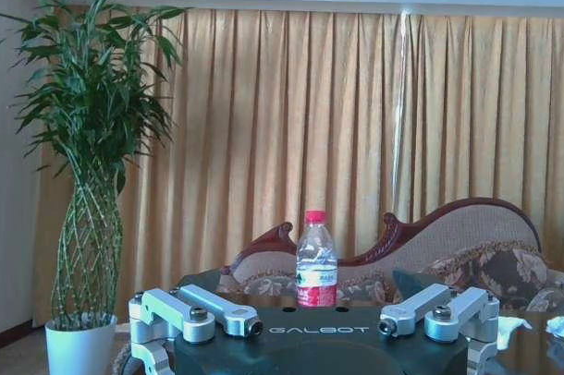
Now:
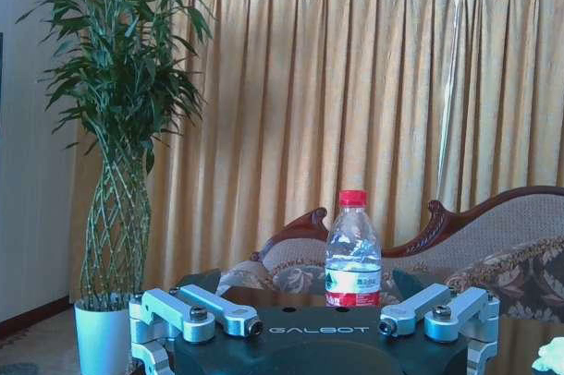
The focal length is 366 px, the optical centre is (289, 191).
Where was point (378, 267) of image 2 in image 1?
[335, 267]
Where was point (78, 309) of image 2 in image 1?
[49, 330]
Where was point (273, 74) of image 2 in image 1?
[238, 97]
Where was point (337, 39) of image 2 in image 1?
[298, 65]
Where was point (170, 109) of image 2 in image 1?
[140, 131]
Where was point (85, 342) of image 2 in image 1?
[57, 363]
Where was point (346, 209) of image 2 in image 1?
[310, 223]
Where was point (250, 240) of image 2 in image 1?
[219, 255]
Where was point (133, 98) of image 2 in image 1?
[106, 122]
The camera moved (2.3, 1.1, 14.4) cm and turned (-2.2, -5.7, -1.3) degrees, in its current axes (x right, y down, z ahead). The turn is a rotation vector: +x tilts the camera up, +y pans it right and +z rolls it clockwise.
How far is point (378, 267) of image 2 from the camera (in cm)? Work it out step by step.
Match in image 1: (335, 267)
Lens distortion: small
With the camera's turn undone = (335, 267) rotated by (2.2, 5.7, 1.3) degrees = (370, 255)
Disparity in y = 255 - 267 = -12 px
Pixels from centre = 255 - 191 = 64 px
Depth = (focal length * move down - pixels from centre * move ahead) / disparity = (366 * 1.1 - 64 * 14.4) / (-12) = (402.6 - 921.6) / (-12) = -519 / (-12) = 43.2 cm
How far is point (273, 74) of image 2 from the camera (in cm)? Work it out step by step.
Match in image 1: (238, 97)
Lens distortion: small
With the camera's turn undone = (238, 97) rotated by (2.2, 5.7, 1.3) degrees = (277, 82)
Disparity in y = 82 - 74 = 8 px, too small to triangulate
Depth ~ 242.2 cm
